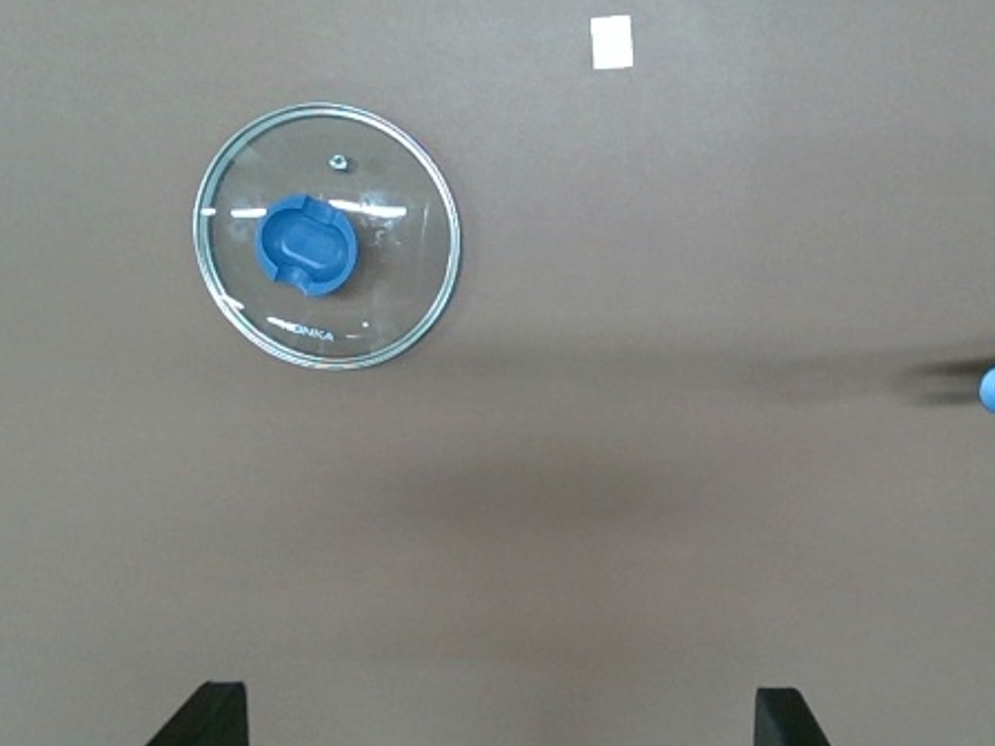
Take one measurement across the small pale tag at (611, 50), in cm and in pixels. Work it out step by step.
Actual size: about 3.2 cm
Edges: (610, 17), (613, 70)
Size in the image = sqrt((613 - 610)^2 + (70 - 17)^2) = 53 px
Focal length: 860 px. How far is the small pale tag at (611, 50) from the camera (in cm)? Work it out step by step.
Depth = focal length * actual size / size in the image = 860 * 3.2 / 53 = 51.9 cm
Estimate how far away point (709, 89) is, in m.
0.536
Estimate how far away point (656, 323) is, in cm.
57.2
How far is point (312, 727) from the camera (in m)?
0.650
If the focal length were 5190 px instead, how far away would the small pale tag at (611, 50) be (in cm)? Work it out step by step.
Depth = focal length * actual size / size in the image = 5190 * 3.2 / 53 = 313.4 cm
